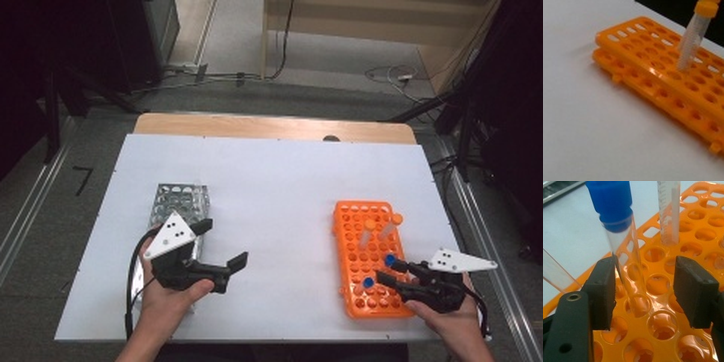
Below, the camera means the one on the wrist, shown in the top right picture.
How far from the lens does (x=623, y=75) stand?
366 mm

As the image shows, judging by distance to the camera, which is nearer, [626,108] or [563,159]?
[563,159]

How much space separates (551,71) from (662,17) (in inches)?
12.17

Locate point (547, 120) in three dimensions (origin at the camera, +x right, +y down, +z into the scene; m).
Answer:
(-0.089, 0.032, 0.292)

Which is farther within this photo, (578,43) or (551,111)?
(578,43)

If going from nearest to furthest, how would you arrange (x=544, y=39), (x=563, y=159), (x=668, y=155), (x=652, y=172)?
(x=563, y=159) < (x=652, y=172) < (x=668, y=155) < (x=544, y=39)

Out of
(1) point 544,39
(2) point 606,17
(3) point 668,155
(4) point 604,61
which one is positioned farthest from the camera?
(2) point 606,17

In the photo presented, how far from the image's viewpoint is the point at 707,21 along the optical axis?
323 millimetres

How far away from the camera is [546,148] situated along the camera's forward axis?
0.266 meters

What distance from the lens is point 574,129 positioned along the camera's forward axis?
296mm

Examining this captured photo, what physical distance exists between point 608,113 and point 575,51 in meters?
0.126

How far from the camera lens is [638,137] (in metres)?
0.321

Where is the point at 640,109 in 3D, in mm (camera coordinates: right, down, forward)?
(7, 23, 359)

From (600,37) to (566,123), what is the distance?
0.124 meters

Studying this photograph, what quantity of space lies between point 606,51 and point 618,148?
0.128 m

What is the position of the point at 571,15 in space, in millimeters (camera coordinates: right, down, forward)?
(-107, -131, 491)

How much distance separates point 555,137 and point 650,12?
396 millimetres

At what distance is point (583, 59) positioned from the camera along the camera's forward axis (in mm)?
401

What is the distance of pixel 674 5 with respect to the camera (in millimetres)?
1233

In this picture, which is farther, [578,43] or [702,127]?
[578,43]

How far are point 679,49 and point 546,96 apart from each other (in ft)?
0.620

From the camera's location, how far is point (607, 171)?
273 millimetres

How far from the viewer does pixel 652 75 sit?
34.2 centimetres
